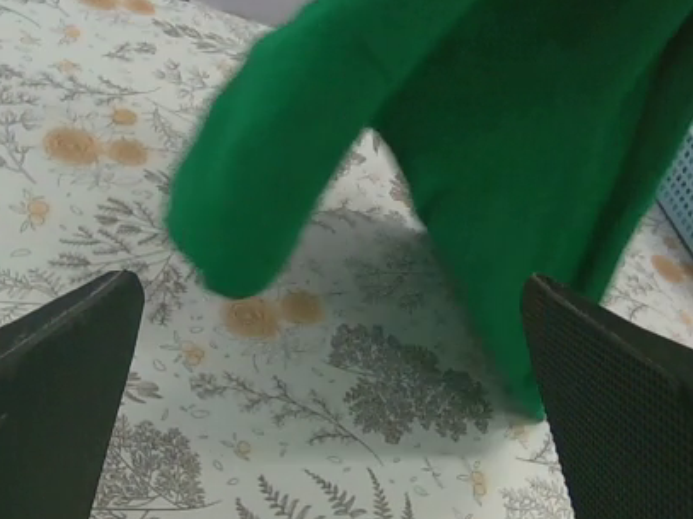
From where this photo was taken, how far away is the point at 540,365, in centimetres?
It's 13.9cm away.
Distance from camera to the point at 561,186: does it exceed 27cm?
Yep
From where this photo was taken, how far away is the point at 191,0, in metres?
Looks like 0.691m.
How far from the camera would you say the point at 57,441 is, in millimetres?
Roughly 108mm.
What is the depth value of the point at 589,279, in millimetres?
429mm from the camera.
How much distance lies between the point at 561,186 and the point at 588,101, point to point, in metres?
Around 0.055m, point to point.
